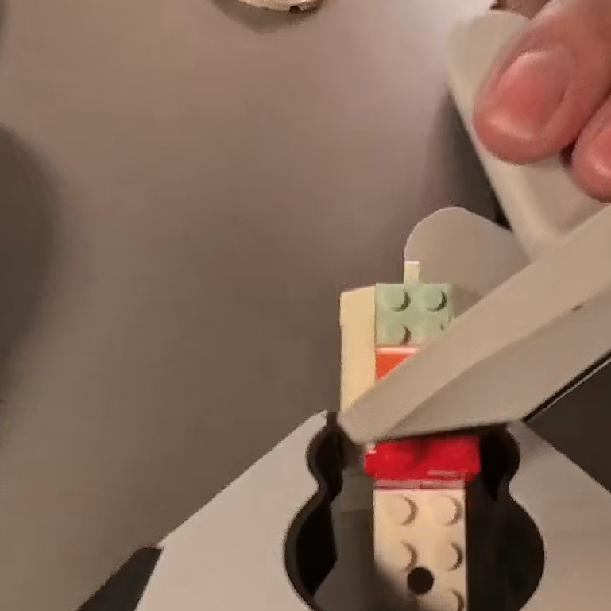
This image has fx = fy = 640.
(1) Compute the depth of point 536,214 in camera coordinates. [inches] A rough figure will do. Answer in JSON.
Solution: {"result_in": 4}
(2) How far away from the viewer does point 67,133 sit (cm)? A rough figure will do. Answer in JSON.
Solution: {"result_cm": 21}
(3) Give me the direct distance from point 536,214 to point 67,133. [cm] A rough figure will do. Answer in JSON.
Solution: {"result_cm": 15}
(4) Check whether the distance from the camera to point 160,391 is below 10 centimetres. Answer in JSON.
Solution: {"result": false}
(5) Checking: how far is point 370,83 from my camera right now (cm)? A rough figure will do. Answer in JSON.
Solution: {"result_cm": 27}
